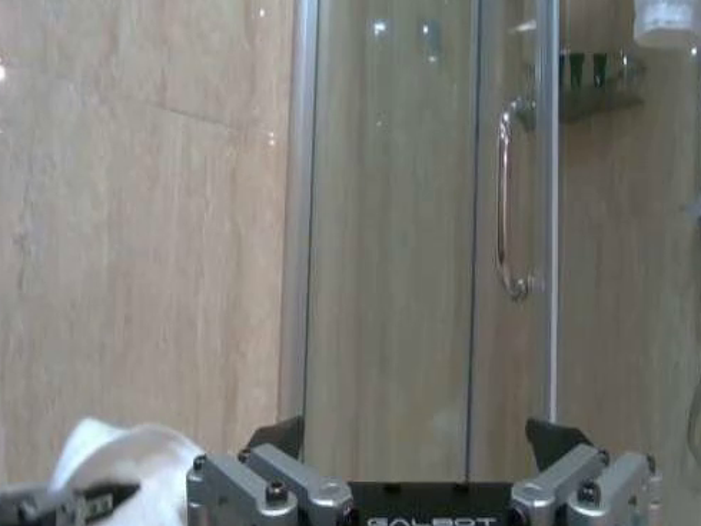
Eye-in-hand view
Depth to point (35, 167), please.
62.3 cm
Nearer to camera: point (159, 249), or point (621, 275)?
point (159, 249)
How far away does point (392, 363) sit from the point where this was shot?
62.6 cm
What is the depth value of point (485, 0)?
52.0 cm
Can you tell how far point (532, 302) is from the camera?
45.5 cm
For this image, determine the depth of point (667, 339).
95.1 cm
